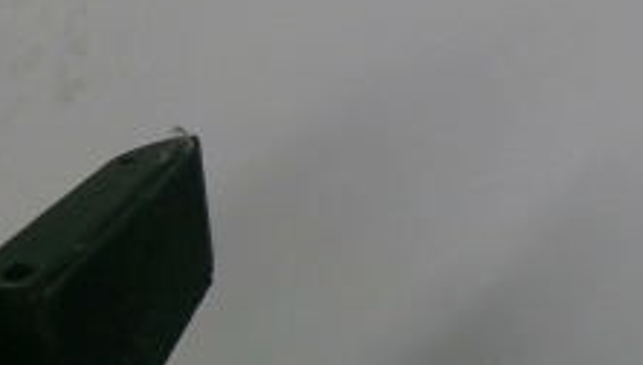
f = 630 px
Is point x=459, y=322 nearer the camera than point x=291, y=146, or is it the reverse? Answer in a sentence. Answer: That's point x=459, y=322.
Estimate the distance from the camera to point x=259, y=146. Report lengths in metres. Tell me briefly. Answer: 0.203 meters or so.
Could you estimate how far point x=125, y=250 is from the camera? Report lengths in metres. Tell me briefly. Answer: Roughly 0.079 meters.
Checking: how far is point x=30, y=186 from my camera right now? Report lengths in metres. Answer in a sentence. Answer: I'd say 0.219 meters.
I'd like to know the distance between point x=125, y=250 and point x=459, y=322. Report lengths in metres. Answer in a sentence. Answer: The distance is about 0.099 meters.
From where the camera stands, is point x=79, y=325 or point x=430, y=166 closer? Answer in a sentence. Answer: Point x=79, y=325 is closer.
